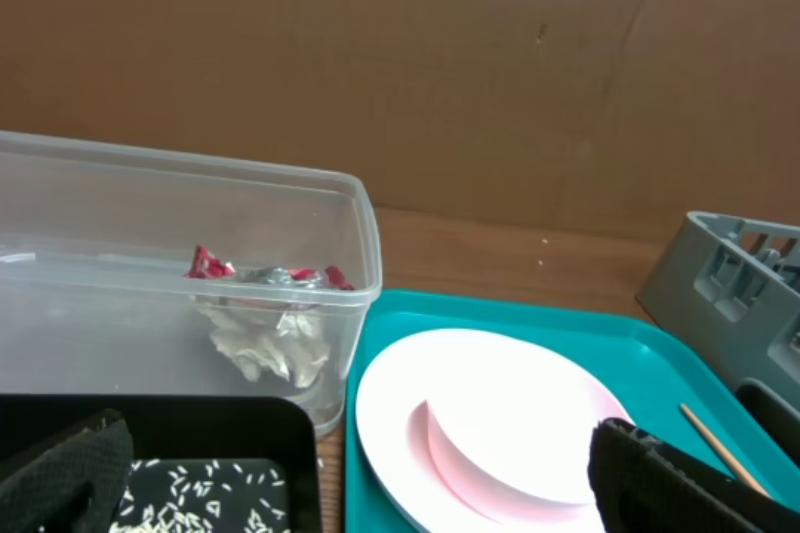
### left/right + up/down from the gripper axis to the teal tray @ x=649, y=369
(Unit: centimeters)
right by 24.6, down by 18.6

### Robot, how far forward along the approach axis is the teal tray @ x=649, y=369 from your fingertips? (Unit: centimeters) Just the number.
26.0

